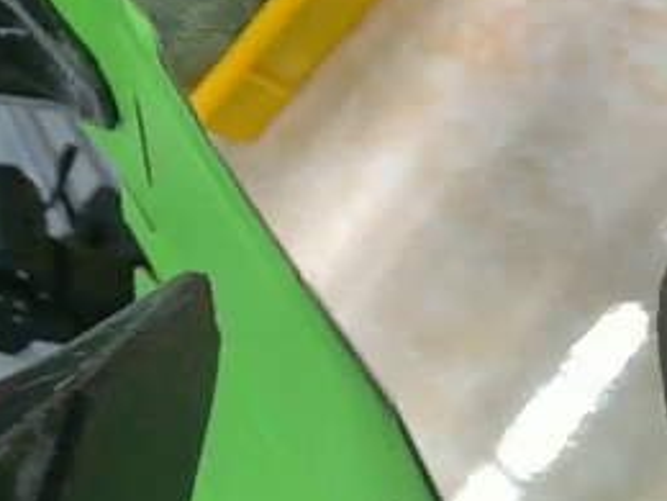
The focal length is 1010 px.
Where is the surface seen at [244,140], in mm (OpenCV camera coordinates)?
(-53, -69, 631)

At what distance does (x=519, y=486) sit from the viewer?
45.0 centimetres

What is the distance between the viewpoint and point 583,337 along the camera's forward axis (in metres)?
0.444

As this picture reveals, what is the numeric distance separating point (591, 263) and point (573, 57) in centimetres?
10.7

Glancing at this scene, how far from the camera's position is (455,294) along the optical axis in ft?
1.638

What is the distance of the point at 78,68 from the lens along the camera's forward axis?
0.890 ft

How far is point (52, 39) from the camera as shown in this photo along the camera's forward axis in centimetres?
27.2

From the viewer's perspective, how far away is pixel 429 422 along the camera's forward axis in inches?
19.35

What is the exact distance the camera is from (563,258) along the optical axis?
0.461 meters

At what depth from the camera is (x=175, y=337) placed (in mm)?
129

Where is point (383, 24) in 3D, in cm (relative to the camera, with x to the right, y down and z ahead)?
(3.0, -13.3, 58.3)

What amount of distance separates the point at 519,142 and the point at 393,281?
9.8 cm

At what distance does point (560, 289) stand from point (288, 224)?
19.2 cm

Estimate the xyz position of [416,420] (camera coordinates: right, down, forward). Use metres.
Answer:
(0.042, 0.082, 0.497)

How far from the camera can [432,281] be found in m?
0.511

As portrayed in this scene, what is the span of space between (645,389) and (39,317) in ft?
1.094

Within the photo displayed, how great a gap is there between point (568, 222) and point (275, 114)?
229 millimetres

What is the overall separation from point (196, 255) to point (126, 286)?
397 millimetres
